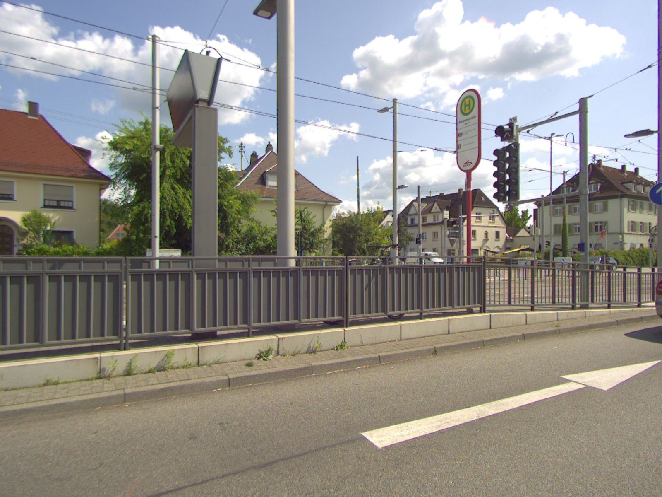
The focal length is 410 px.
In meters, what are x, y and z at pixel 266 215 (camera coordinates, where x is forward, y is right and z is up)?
(34.88, -5.59, 2.75)

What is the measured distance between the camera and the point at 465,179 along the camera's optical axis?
7.26 m

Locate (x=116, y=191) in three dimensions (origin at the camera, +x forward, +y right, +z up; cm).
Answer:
(2827, -1512, 386)

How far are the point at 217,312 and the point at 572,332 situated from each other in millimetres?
6045

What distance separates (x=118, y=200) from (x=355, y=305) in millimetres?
27310

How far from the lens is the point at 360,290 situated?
19.4 ft

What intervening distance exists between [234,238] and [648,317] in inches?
991

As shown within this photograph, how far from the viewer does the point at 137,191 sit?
26090mm

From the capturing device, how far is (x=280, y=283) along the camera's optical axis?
5.27 metres

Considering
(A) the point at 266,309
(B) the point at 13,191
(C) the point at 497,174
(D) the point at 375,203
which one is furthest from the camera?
(D) the point at 375,203

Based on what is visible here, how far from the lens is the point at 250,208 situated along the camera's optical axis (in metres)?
29.5

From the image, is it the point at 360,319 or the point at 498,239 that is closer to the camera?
the point at 360,319

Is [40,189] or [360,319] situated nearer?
[360,319]

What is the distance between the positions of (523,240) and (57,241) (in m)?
71.3

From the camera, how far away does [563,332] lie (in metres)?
7.12

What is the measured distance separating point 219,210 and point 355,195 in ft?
70.1

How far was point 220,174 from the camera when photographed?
91.2 ft

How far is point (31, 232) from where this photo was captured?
21.3m

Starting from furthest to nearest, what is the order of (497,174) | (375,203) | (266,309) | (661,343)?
(375,203) → (497,174) → (661,343) → (266,309)

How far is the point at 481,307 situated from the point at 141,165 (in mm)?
24921

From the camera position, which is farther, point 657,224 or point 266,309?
point 657,224

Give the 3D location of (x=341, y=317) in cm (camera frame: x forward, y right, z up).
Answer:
(578, 15, -94)

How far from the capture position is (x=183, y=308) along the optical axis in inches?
182
